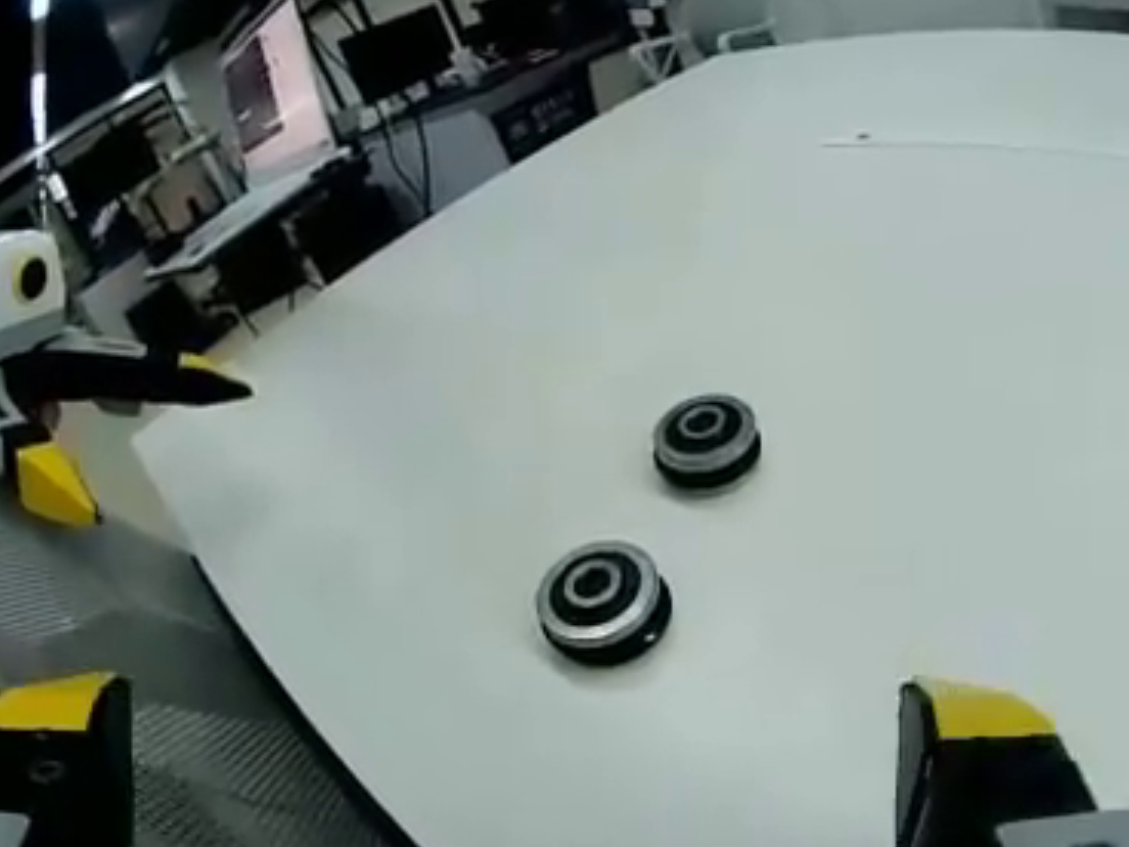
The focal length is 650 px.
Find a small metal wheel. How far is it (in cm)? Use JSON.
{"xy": [605, 599], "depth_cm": 19.5}
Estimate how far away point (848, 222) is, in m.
0.372
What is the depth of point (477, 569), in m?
0.260
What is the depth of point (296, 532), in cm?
33.3
